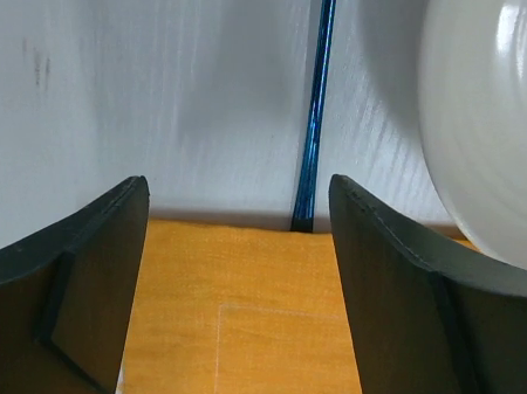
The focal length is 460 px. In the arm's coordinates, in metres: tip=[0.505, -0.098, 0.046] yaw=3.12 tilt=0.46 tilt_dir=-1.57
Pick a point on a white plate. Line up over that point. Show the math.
White plate: pixel (511, 84)
Spot straight below the gripper: (238, 158)
Error right in the image ≈ 0.089 m
Error up in the image ≈ 0.030 m
Image right, in the arm's axes = (cos(yaw), sin(yaw)) = (cos(3.12), sin(3.12)) = (-1.000, 0.022)
Image up, in the arm's axes = (-sin(yaw), cos(yaw)) = (-0.022, -1.000)
Move = error right × image right + error up × image up = 0.089 × (-1.000, 0.022) + 0.030 × (-0.022, -1.000) = (-0.090, -0.028) m
New position = tip + move = (0.505, -0.098) + (-0.090, -0.028) = (0.415, -0.126) m
Length of the move = √((-0.090)² + (-0.028)²) = 0.094 m
Lined up before the move (within 0.02 m)? 0.094 ≥ 0.02, so no
